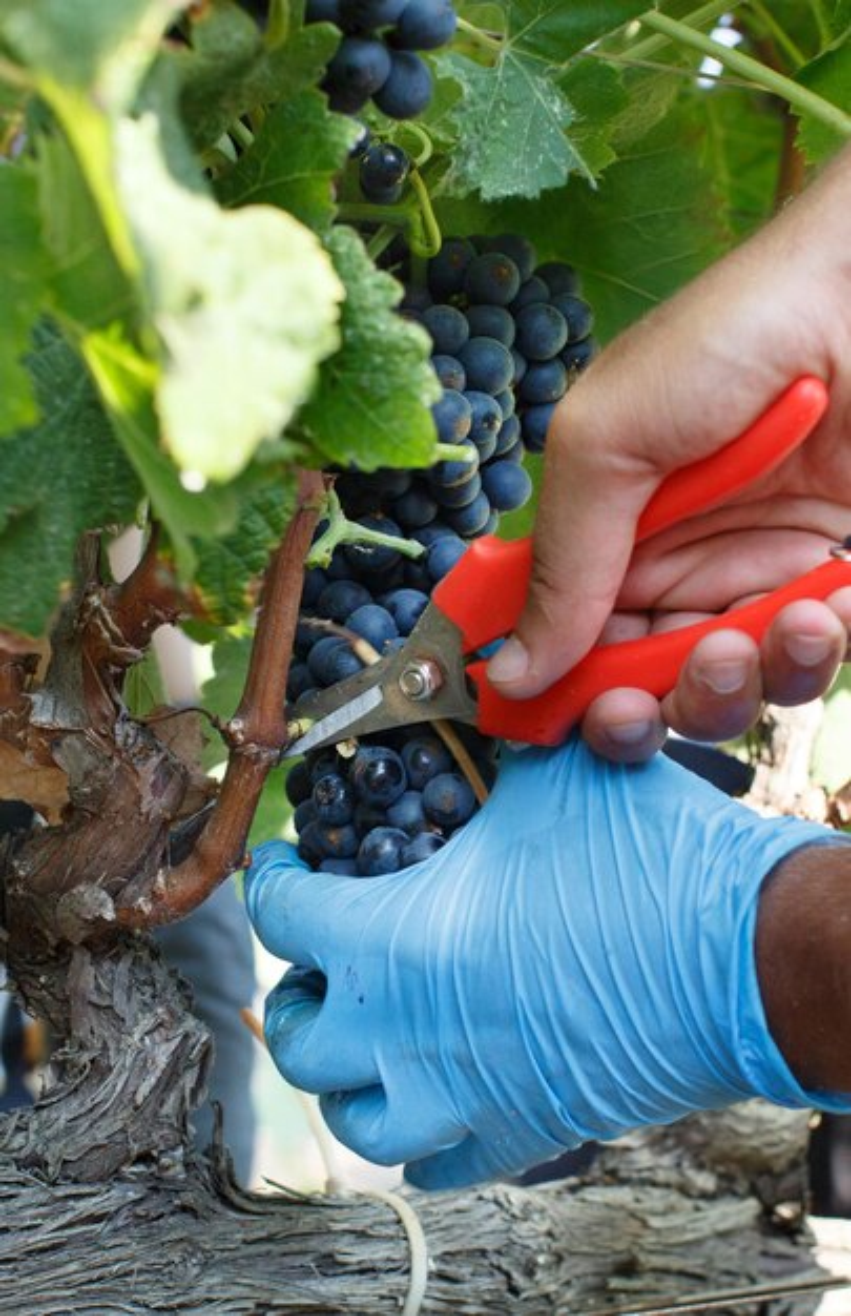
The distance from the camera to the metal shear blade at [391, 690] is 0.65 m.
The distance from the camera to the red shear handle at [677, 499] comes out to 0.62 m.
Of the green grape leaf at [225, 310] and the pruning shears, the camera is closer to the green grape leaf.
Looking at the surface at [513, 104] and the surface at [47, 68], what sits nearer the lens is the surface at [47, 68].
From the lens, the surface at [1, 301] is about 0.50 m away.
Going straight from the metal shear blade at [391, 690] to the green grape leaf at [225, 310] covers 0.22 m.
